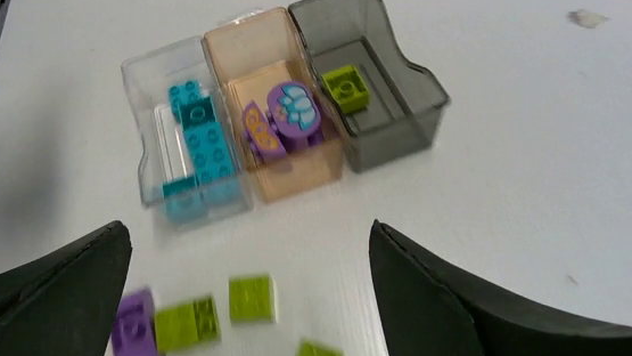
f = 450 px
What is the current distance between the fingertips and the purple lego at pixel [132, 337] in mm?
230 mm
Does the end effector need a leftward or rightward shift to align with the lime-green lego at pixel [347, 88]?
right
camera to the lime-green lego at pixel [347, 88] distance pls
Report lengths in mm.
413 mm
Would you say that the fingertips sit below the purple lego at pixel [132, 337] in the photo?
no
